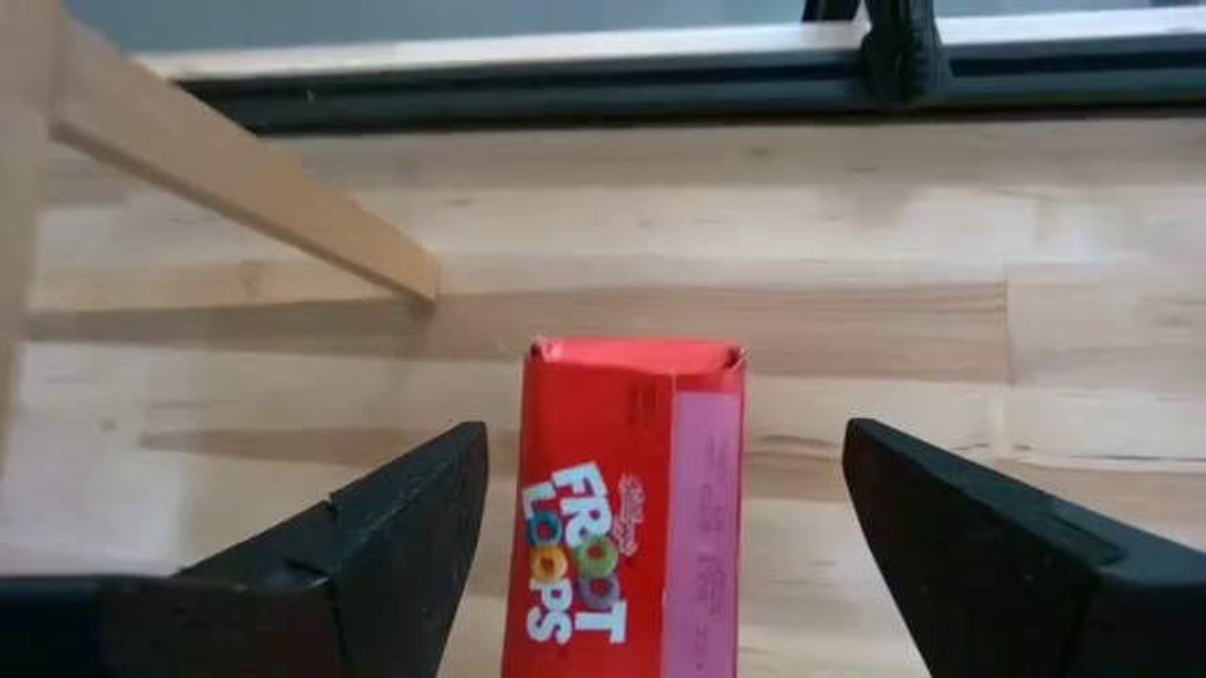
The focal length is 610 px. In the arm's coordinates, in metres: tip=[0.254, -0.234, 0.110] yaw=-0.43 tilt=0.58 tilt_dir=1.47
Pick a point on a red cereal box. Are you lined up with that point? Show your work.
Red cereal box: pixel (622, 599)
Where the gripper would land: (674, 443)
Gap right in the picture ≈ -0.008 m
Gap up in the picture ≈ -0.026 m
Picture right, in the arm's axes = (cos(yaw), sin(yaw)) = (cos(-0.43), sin(-0.43)) = (0.909, -0.417)
Picture up, in the arm's axes = (-sin(yaw), cos(yaw)) = (0.417, 0.909)
Move = gap right × picture right + gap up × picture up = -0.008 × (0.909, -0.417) + (-0.026) × (0.417, 0.909) = (-0.018, -0.020) m
Target = tip + move = (0.254, -0.234) + (-0.018, -0.020) = (0.236, -0.254) m
Distance to move = √((-0.018)² + (-0.020)²) = 0.027 m
Lined up (within 0.02 m)? 0.027 ≥ 0.02, so no
